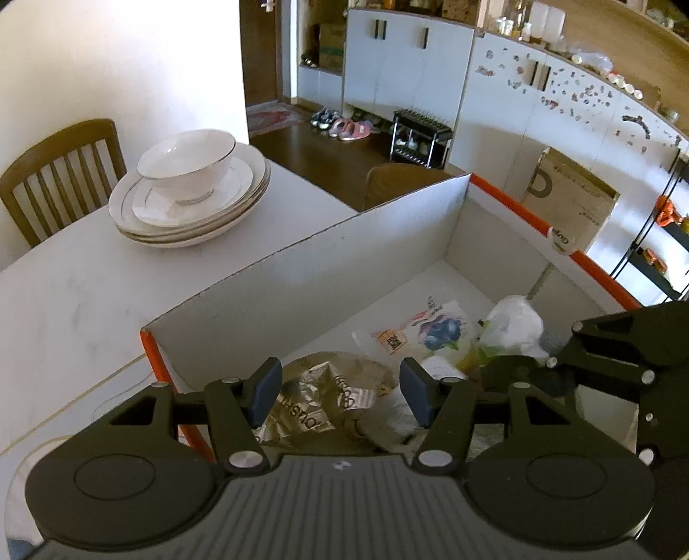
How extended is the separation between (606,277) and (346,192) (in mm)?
1652

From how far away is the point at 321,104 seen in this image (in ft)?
8.013

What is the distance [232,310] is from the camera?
186 millimetres

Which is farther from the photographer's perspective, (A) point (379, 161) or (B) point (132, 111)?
(A) point (379, 161)

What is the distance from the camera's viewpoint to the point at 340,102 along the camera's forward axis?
2.272 m

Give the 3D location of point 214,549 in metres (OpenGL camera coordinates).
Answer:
(-0.019, -0.040, -0.035)

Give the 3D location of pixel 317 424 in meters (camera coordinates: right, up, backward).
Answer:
(-0.012, -0.070, -0.158)

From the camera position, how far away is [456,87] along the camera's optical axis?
1507mm

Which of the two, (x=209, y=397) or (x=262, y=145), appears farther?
(x=262, y=145)

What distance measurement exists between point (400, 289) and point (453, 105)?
69.67 inches

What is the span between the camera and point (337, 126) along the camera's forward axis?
2187 mm

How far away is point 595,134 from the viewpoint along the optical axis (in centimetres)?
105.6

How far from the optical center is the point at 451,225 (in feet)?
0.979

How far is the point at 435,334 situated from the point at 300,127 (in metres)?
2.484

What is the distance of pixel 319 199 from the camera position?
1.327 ft

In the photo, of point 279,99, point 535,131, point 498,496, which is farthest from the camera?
point 279,99

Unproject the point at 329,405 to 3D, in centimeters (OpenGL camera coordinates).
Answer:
(-0.6, -6.0, -15.9)

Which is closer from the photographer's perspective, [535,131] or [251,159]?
[251,159]

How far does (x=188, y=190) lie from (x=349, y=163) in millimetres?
1803

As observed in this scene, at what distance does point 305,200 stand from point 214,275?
0.513ft

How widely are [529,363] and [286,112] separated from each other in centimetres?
285.6

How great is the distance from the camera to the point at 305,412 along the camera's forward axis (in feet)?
0.528

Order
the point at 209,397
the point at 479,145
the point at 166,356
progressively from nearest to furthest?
the point at 209,397 < the point at 166,356 < the point at 479,145
